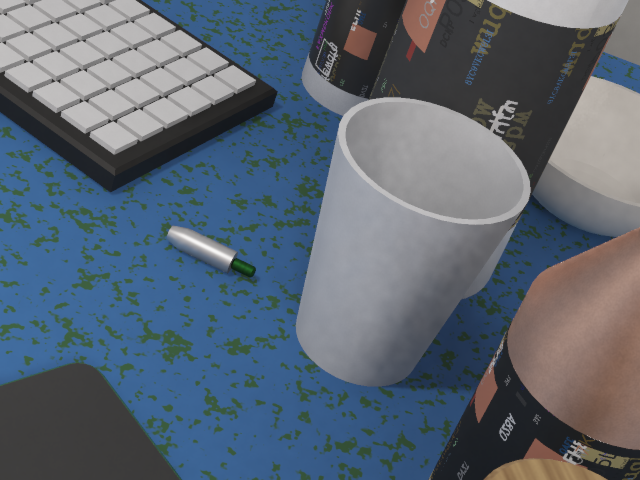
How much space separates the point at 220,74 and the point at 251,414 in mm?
223

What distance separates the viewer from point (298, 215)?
2.106 ft

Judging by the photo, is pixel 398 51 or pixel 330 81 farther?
pixel 330 81

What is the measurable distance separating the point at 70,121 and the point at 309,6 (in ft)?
0.772

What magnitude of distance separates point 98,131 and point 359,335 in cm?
17.0

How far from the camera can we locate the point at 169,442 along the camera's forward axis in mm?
507

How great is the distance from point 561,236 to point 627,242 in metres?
0.288

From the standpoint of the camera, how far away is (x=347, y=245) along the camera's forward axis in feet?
1.700

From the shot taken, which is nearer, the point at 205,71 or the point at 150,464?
the point at 150,464

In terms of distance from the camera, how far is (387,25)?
0.686m

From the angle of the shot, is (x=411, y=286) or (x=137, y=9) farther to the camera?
(x=137, y=9)

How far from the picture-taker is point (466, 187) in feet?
1.838

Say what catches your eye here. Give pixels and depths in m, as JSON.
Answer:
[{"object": "cup", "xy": [395, 246], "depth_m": 0.504}]

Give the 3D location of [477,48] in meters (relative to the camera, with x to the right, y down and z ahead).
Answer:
(0.065, -0.079, 0.538)

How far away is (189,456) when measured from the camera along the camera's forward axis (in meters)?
0.504

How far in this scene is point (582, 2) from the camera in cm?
52.2

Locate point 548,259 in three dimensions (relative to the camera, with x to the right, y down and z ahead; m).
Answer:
(0.118, 0.010, 0.675)

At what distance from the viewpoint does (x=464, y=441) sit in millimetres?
457
